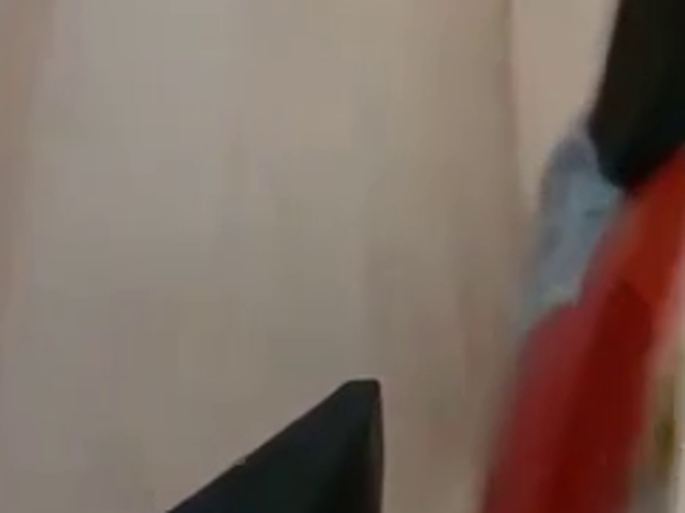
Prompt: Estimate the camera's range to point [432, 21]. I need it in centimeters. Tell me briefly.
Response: Along the camera's viewing axis, point [432, 21] is 26.7 cm out.

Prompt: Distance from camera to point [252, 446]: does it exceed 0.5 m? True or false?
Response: False

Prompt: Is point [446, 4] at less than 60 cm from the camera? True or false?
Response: True

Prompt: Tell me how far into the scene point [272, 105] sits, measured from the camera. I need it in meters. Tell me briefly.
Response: Point [272, 105] lies at roughly 0.241 m from the camera.

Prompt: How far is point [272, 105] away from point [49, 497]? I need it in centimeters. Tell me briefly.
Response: The estimated distance from point [49, 497] to point [272, 105] is 10.7 cm.

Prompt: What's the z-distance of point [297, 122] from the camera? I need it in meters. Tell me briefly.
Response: From the viewpoint of this photo, point [297, 122] is 0.241 m away.

